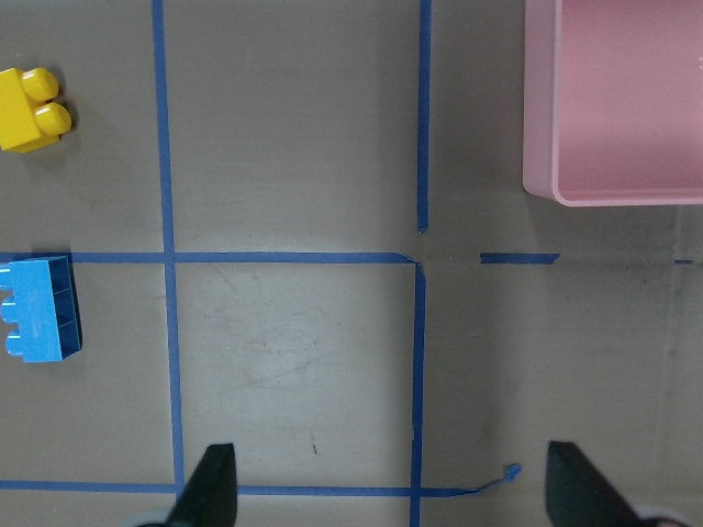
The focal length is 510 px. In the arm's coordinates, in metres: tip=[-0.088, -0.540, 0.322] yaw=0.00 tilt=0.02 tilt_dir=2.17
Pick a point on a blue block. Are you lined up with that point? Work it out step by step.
Blue block: at (40, 306)
Spot straight below the gripper: (374, 292)
Error right in the picture ≈ -0.303 m
Error up in the picture ≈ -0.002 m
Picture right, in the arm's axes = (cos(yaw), sin(yaw)) = (cos(0.00), sin(0.00)) = (1.000, 0.000)
Picture up, in the arm's axes = (-sin(yaw), cos(yaw)) = (0.000, 1.000)
Move = error right × picture right + error up × picture up = -0.303 × (1.000, 0.000) + (-0.002) × (0.000, 1.000) = (-0.303, -0.002) m
Goal = tip + move = (-0.088, -0.540) + (-0.303, -0.002) = (-0.391, -0.542) m
Length of the move = √((-0.303)² + (-0.002)²) = 0.303 m
Lined up (within 0.02 m)? 0.303 ≥ 0.02, so no
